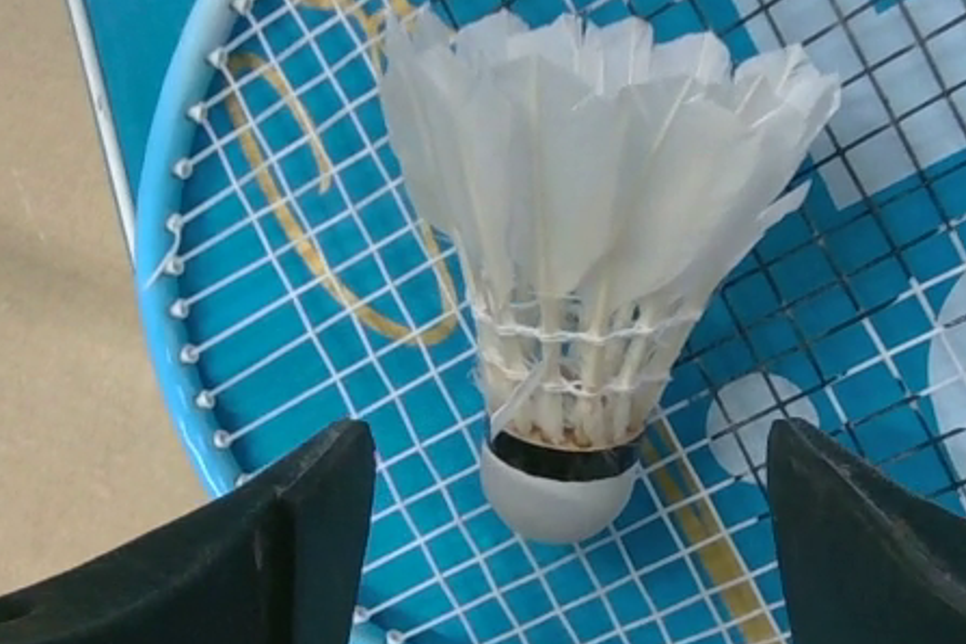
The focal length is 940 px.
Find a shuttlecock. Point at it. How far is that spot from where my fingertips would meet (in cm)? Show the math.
Where the fingertips would meet: pixel (569, 437), depth ≈ 15.0 cm
Shuttlecock: pixel (604, 148), depth ≈ 11.9 cm
Ahead = object depth - fingertip depth = 11.9 - 15.0 = -3.1 cm
Right of the fingertips ≈ 0.5 cm
Down from the fingertips ≈ -4.0 cm
Total distance = sqrt(ahead^2 + right^2 + down^2) = sqrt((-3.1)^2 + 0.5^2 + (-4.0)^2) = 5.1 cm
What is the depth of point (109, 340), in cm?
21.3
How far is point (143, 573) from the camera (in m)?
0.085
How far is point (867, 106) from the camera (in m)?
0.156
